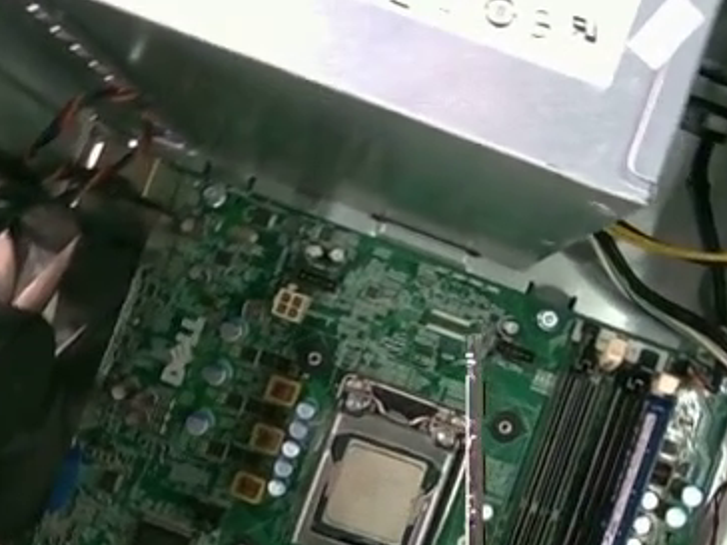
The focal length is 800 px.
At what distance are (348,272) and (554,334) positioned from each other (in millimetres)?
80

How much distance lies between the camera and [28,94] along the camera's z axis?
0.223 meters

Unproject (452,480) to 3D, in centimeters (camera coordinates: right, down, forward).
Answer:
(3.2, 7.6, 28.4)

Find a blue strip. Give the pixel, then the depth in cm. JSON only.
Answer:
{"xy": [634, 486], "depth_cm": 26.9}

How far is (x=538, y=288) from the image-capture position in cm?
30.3

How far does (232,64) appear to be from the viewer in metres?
0.170

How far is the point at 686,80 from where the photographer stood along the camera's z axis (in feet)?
0.509

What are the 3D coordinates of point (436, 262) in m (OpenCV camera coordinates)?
(0.028, -0.004, 0.297)

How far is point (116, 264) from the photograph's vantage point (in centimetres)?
23.6

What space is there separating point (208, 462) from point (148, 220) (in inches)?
3.56

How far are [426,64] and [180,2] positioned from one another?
50 millimetres

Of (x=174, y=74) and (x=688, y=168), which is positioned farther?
(x=688, y=168)

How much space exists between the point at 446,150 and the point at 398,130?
0.037 feet

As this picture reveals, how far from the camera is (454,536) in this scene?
287 mm

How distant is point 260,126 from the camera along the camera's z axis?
0.721 ft

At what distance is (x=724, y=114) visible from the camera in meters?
0.306

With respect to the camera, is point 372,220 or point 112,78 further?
point 372,220

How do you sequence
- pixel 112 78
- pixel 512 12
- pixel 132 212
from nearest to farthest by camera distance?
pixel 512 12 < pixel 112 78 < pixel 132 212
